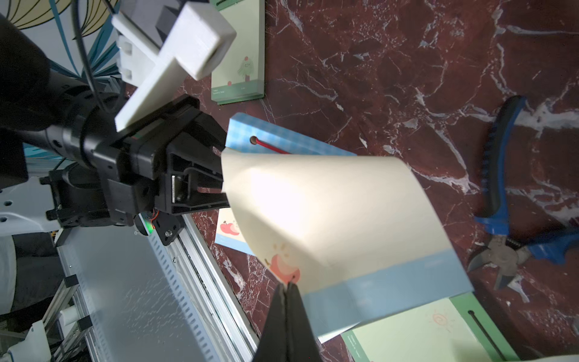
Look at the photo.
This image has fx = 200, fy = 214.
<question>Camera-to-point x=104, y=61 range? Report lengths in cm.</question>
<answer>46.9 centimetres</answer>
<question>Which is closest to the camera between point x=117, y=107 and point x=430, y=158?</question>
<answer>point x=117, y=107</answer>
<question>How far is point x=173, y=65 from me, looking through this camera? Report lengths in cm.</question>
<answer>11.6 centimetres</answer>
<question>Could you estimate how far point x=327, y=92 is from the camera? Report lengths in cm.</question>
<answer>25.5 centimetres</answer>
